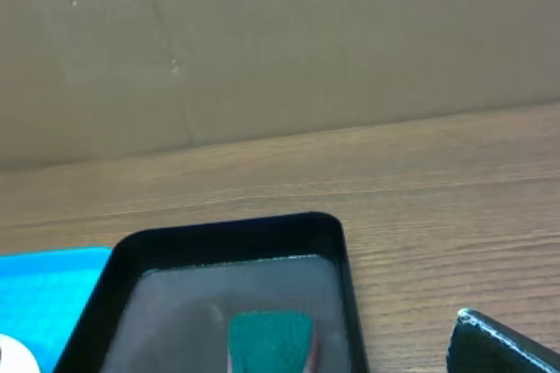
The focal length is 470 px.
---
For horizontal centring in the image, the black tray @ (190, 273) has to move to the right.
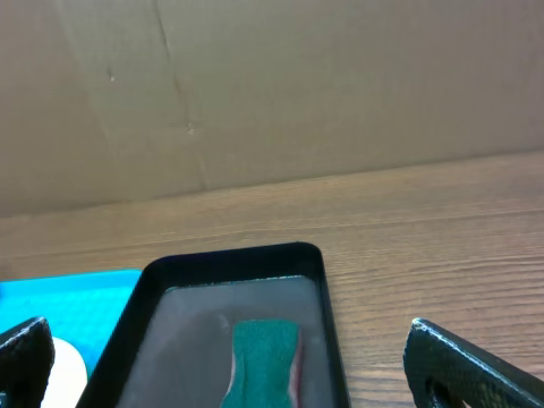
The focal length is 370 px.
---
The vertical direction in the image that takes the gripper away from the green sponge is up.
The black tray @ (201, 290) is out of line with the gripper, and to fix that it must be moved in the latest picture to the right.
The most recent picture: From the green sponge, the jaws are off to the left as seen in the photo.
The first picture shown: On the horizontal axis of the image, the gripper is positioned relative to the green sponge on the left.
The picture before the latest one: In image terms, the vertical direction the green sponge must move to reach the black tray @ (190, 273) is up.
